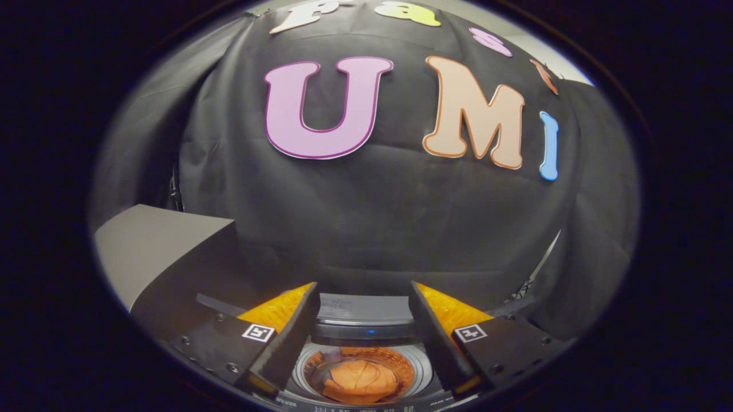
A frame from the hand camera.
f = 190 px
<question>camera distance: the spot at (430,272) less than the spot at (397,202)? Format: JSON</question>
<answer>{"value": false}</answer>
<question>camera distance: the spot at (290,119) less than the spot at (302,200)? Format: JSON</question>
<answer>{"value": true}</answer>
<question>camera distance: the spot at (387,151) less than the spot at (428,238)? Format: JSON</question>
<answer>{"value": true}</answer>
<question>Find the distance between the spot at (372,175) and the camera. Measure in cm. Format: JSON</question>
<answer>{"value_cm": 39.8}</answer>
